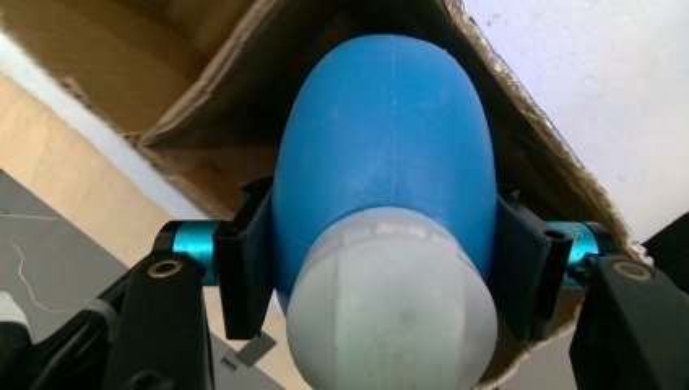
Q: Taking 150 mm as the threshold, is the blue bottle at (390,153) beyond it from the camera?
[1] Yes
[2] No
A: [2]
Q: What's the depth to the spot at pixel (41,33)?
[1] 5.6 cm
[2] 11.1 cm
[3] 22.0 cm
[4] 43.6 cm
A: [2]
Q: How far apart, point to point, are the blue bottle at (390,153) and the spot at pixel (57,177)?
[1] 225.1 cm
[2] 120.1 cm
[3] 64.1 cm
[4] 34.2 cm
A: [4]
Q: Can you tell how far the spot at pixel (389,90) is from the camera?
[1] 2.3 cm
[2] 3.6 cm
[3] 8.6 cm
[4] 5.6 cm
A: [3]
